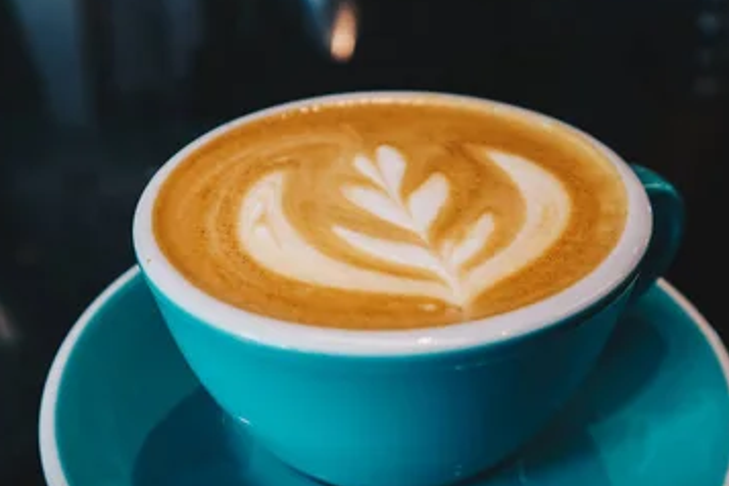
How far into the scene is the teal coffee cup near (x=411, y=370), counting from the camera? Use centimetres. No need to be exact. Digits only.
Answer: 21
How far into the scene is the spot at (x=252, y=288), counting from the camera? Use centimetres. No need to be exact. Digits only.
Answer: 23
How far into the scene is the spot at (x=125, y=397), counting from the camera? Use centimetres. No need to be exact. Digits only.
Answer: 26
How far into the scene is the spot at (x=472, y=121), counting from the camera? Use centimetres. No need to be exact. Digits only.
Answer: 28
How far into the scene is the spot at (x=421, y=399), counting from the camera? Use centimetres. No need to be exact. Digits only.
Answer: 21
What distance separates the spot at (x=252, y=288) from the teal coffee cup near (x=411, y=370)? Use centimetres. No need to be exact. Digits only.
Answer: 4
